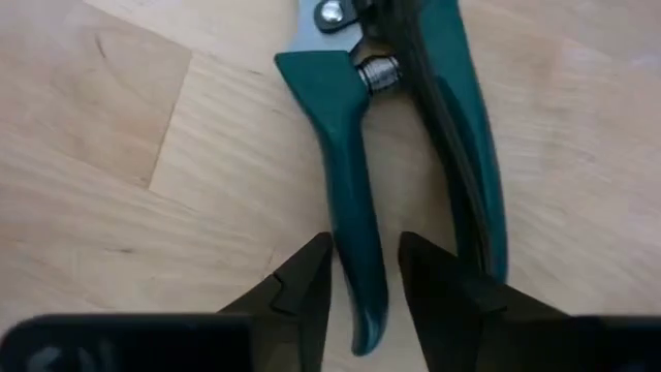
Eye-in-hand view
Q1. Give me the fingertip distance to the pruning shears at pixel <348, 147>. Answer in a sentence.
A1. From the fingertips, the distance to the pruning shears at pixel <348, 147> comes to 36 mm.

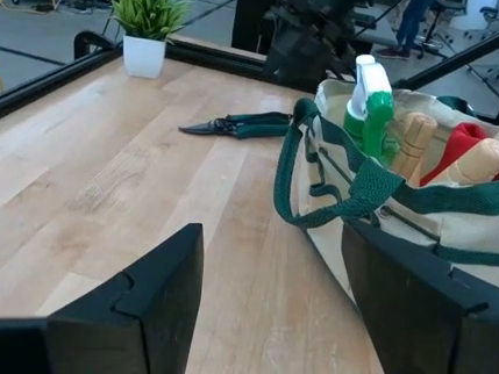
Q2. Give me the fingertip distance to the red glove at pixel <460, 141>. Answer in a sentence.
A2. From the fingertips, the distance to the red glove at pixel <460, 141> comes to 248 mm.

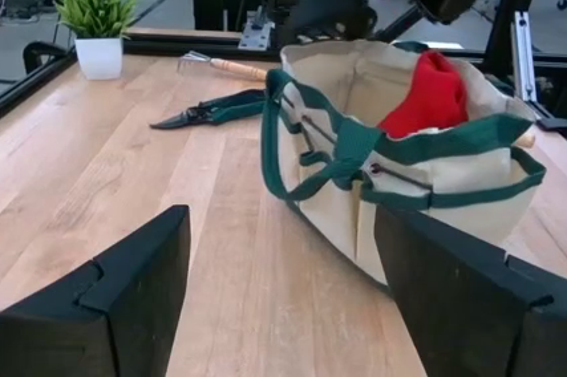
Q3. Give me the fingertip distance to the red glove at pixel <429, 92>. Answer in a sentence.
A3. From the fingertips, the distance to the red glove at pixel <429, 92> comes to 247 mm.

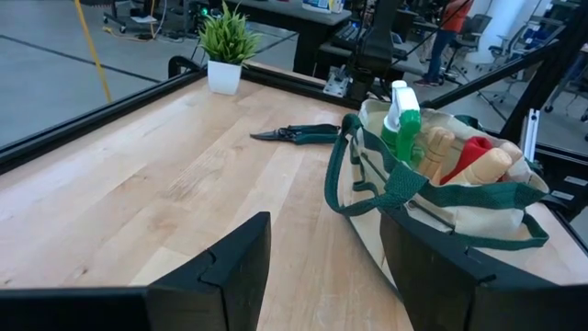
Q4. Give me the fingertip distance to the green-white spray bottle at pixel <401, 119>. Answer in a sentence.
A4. From the fingertips, the distance to the green-white spray bottle at pixel <401, 119> comes to 146 mm.

